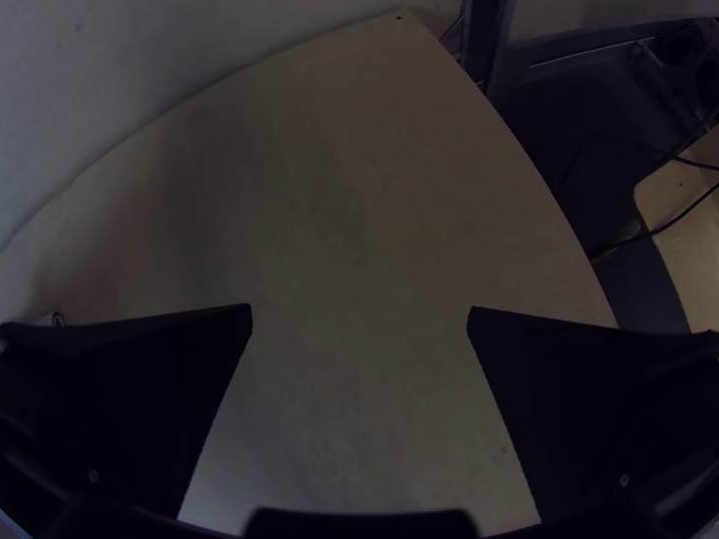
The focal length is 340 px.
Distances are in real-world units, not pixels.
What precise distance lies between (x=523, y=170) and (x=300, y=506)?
384 millimetres

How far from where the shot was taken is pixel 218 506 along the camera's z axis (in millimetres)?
269

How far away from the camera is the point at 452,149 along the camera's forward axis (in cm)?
31.0

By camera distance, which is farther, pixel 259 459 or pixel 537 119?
pixel 537 119

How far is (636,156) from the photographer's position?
3.639ft

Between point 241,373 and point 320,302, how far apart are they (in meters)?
0.101

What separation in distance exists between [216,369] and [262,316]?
224 millimetres

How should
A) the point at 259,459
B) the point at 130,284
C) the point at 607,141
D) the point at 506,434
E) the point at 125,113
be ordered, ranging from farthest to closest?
the point at 607,141, the point at 125,113, the point at 130,284, the point at 259,459, the point at 506,434

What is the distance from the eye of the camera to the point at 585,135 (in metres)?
1.170

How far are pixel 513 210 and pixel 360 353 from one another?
0.187m

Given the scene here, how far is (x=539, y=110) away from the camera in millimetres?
1221

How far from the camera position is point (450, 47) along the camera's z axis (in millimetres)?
472

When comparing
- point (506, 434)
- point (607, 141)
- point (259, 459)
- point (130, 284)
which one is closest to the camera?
point (506, 434)

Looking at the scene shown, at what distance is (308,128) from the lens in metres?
0.337

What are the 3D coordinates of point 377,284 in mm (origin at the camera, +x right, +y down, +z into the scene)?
(16, 13, 295)

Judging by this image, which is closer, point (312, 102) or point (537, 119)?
point (312, 102)

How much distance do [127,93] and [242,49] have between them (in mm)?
170

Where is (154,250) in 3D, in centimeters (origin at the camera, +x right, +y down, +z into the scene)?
(-22.9, -1.6, 33.5)

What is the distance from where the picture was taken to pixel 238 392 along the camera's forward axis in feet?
0.956

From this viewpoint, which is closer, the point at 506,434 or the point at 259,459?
the point at 506,434

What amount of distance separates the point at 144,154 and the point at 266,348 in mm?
304

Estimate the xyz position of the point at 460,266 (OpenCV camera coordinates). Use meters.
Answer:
(0.087, -0.002, 0.288)

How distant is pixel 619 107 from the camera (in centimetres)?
116.5
